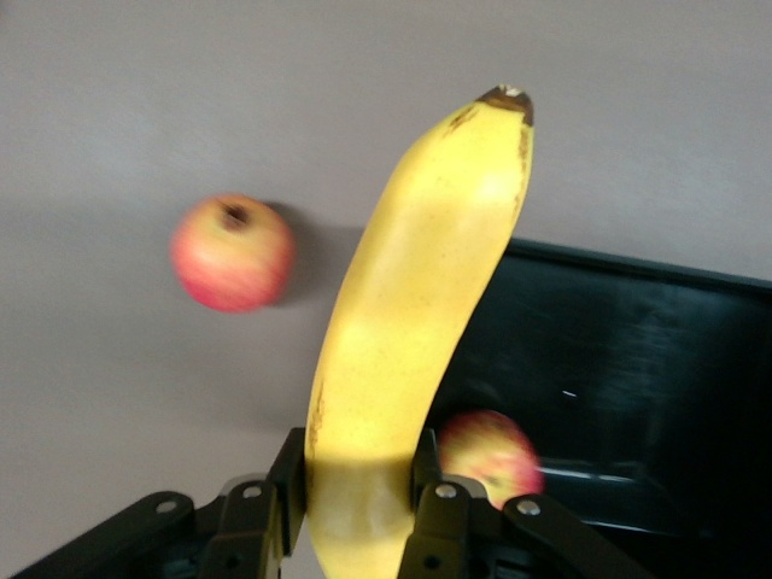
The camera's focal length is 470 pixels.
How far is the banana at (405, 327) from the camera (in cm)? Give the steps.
True size ≈ 3.4 cm
Opposite edges: (336, 304), (457, 345)
Size in the image = sqrt((457 - 336)^2 + (345 - 304)^2) = 128 px
Distance = focal length * true size / size in the image = 470 * 3.4 / 128 = 12.5 cm
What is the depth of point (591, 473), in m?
0.39
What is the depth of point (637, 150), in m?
0.34
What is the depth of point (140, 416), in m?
0.38
